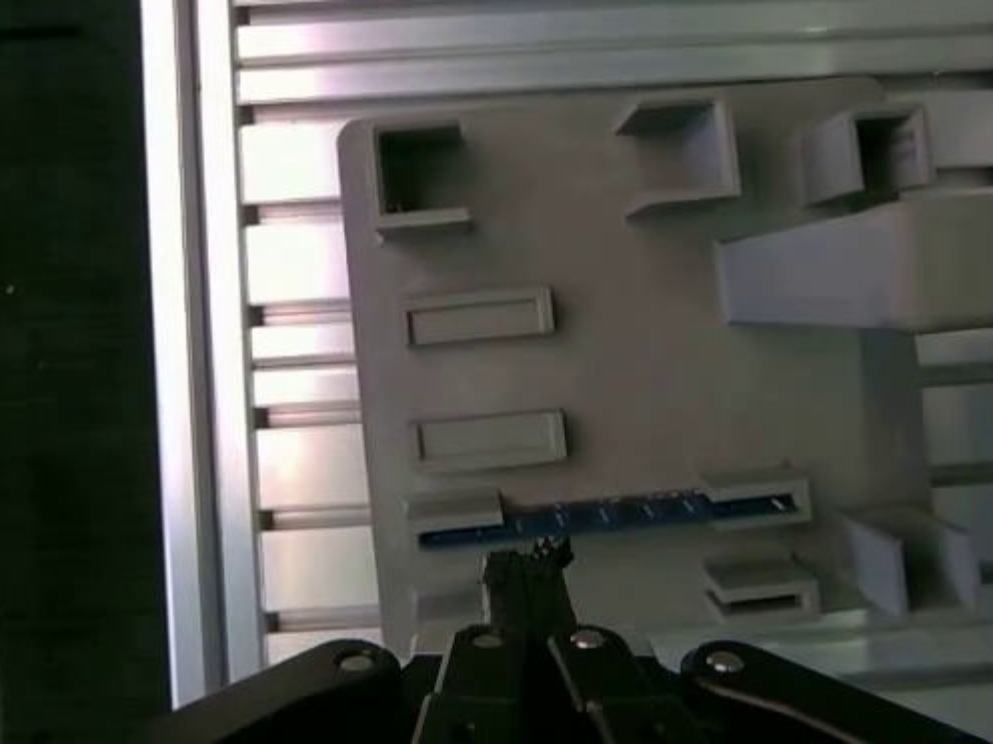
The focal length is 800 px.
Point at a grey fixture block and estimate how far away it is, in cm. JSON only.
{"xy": [889, 269], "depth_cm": 17.3}
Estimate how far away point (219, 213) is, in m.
0.310
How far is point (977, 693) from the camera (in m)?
0.313
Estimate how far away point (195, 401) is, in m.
0.307
